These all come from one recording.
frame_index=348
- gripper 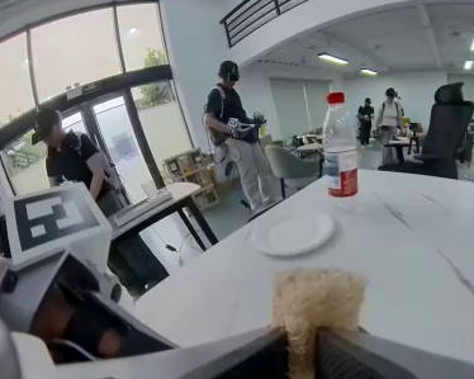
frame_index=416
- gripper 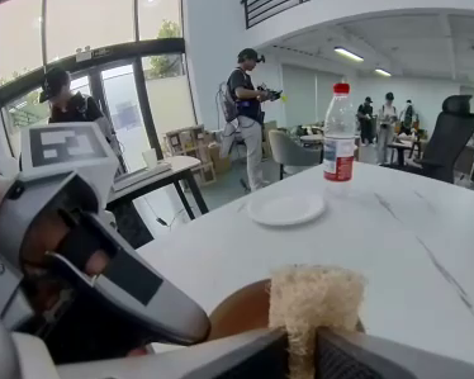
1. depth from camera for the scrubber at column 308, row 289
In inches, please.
3.5 in
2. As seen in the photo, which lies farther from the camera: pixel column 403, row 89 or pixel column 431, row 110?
pixel column 403, row 89
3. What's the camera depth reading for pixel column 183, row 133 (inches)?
113.4 in
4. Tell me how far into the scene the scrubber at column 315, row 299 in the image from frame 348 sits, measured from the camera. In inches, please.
3.4 in
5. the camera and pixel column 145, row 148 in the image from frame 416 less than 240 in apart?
yep
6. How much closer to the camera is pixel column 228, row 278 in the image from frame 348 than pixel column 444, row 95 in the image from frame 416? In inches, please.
106.9 in
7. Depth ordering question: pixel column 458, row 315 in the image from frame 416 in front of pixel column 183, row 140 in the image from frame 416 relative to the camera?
yep
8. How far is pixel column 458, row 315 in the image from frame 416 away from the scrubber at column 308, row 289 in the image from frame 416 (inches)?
7.3 in
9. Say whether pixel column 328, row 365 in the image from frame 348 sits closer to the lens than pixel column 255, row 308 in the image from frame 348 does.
yep
